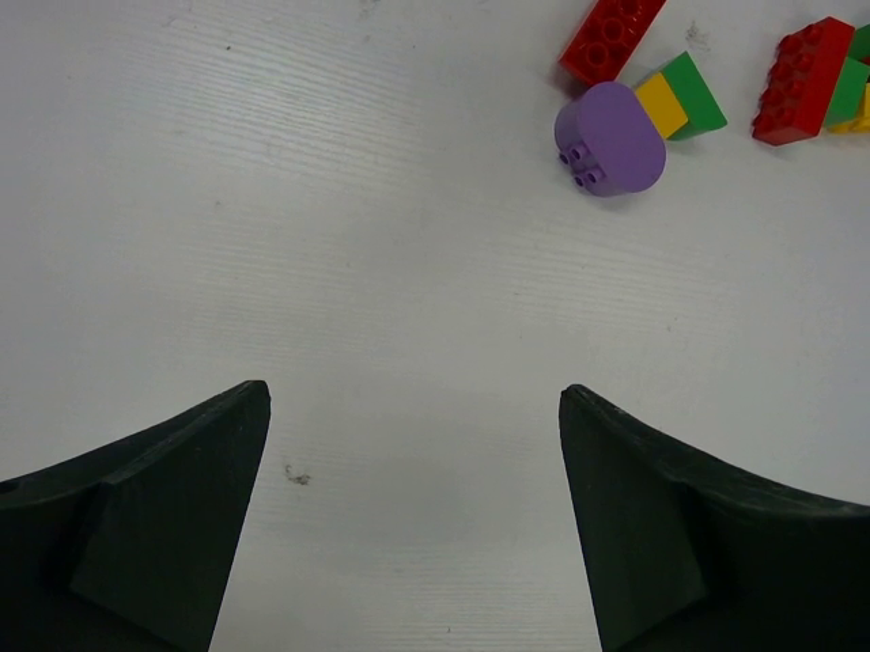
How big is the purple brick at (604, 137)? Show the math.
Real span: about 6.0 cm
Opposite edges: (580, 98), (638, 192)
Span in pixels = sqrt((638 - 580)^2 + (192 - 98)^2) = 110 px
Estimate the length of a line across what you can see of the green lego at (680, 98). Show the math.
Real span: about 4.1 cm
Opposite edges: (663, 68), (699, 133)
Span in pixels = sqrt((699 - 663)^2 + (133 - 68)^2) = 74 px
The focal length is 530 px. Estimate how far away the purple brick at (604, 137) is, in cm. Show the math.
Distance = focal length * real span / span in pixels = 530 * 6.0 / 110 = 28.9 cm
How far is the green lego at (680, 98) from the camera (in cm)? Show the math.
Distance = focal length * real span / span in pixels = 530 * 4.1 / 74 = 29.4 cm
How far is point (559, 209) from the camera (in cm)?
31.7
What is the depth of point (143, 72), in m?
0.269
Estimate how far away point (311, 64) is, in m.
0.282
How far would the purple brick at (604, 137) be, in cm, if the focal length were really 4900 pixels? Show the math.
Distance = focal length * real span / span in pixels = 4900 * 6.0 / 110 = 267.3 cm
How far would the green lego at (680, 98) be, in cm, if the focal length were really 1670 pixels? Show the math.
Distance = focal length * real span / span in pixels = 1670 * 4.1 / 74 = 92.5 cm
